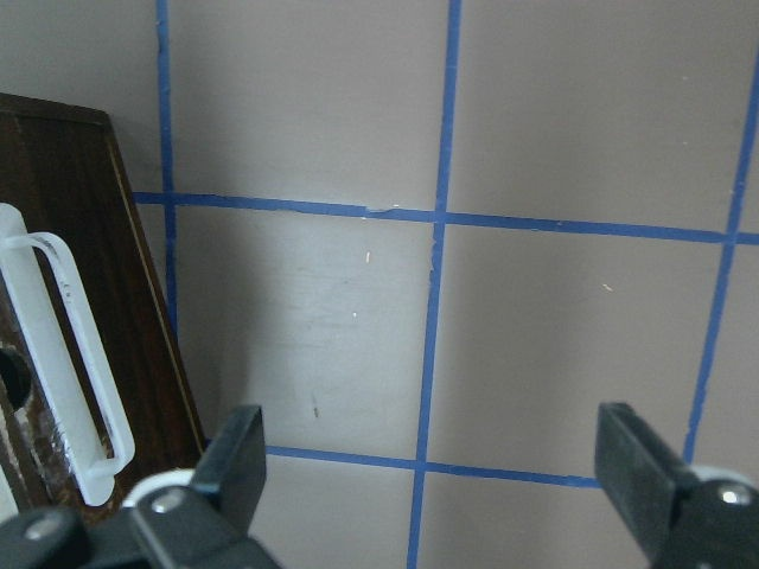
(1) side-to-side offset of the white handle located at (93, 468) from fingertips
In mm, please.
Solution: left 212
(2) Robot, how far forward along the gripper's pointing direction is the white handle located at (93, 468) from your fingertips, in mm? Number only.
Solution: 181
